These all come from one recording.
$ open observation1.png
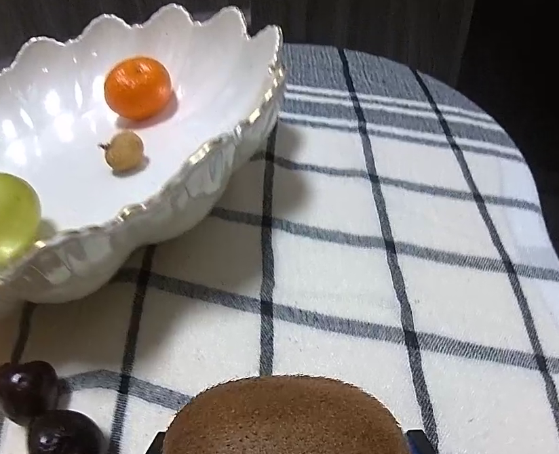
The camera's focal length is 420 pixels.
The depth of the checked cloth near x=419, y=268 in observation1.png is 192 millimeters.
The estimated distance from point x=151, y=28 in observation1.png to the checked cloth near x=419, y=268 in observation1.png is 272 millimeters.
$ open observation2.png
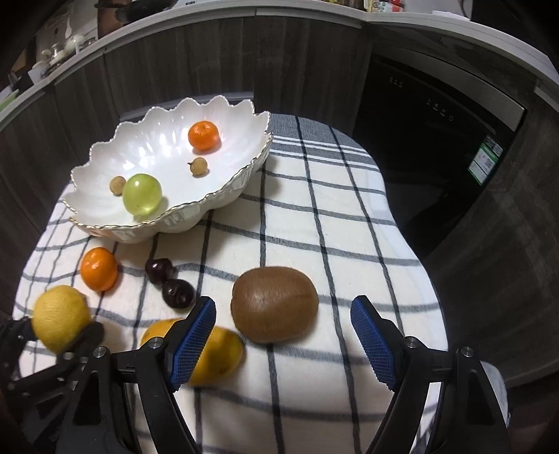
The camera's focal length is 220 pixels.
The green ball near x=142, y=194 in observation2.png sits 188 millimeters from the camera.
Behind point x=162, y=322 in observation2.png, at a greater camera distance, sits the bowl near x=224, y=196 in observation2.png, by 50 millimeters.
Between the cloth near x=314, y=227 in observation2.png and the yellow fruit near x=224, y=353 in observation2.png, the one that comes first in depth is the yellow fruit.
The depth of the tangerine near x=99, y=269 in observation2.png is 149 millimeters.
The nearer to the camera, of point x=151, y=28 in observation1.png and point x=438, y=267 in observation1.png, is point x=438, y=267 in observation1.png.
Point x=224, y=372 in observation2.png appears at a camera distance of 123 millimeters.
